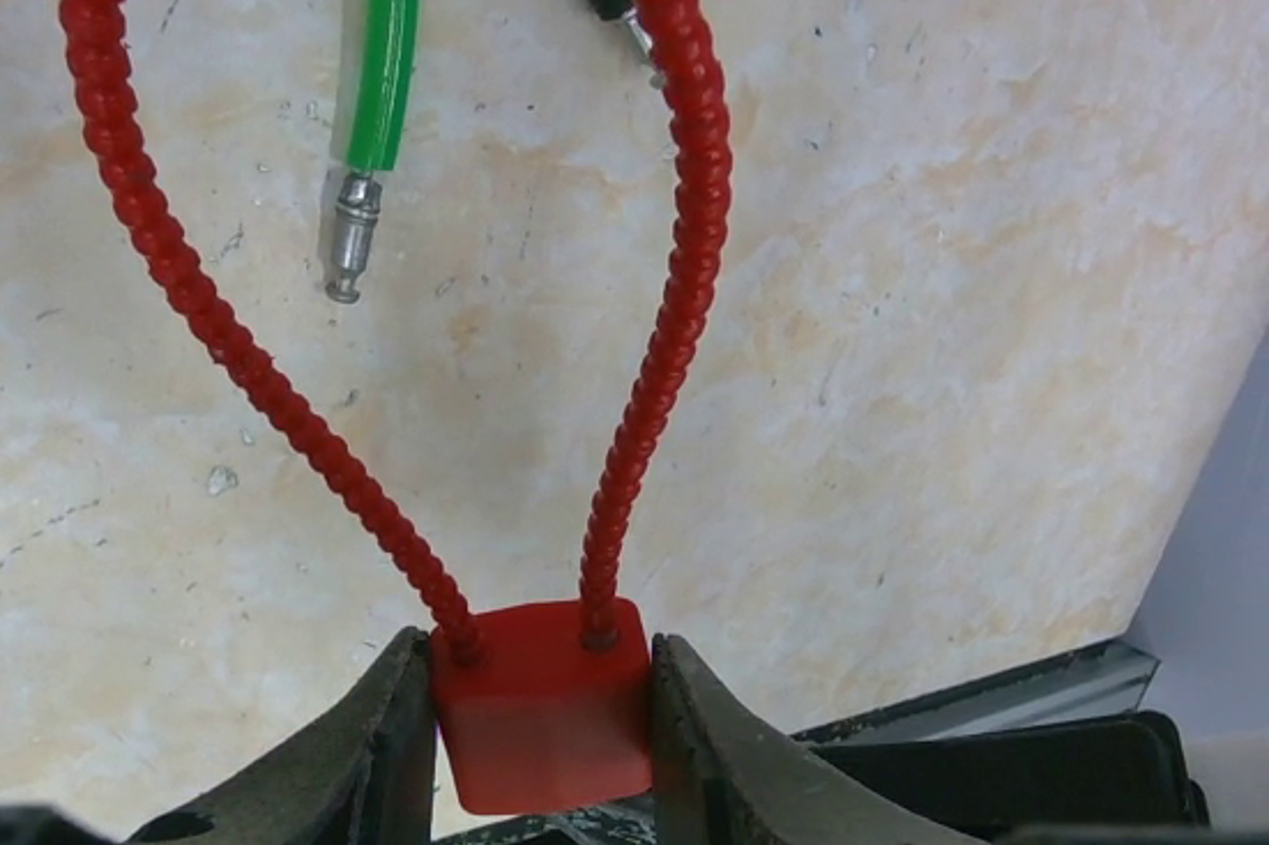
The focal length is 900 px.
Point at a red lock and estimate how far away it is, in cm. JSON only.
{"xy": [544, 721], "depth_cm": 13.4}
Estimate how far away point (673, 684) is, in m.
0.119
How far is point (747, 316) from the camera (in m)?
0.325
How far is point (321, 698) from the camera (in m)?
0.306
